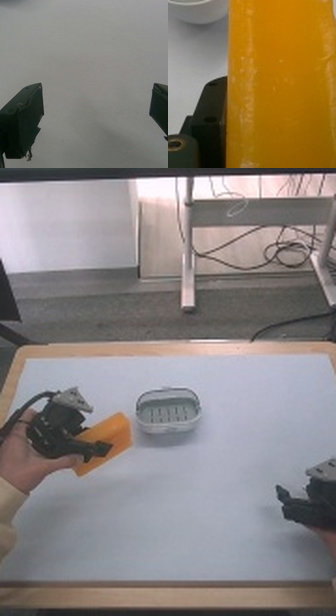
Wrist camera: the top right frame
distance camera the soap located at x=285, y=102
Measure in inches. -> approx. 3.1 inches
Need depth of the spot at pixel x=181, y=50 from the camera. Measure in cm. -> approx. 25.0 centimetres
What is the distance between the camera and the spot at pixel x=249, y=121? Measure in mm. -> approx. 76 millimetres
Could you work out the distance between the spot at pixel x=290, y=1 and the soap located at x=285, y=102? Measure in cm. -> approx. 3.5 centimetres
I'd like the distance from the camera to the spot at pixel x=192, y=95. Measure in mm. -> approx. 234 millimetres
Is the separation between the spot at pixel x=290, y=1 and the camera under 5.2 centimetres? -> no
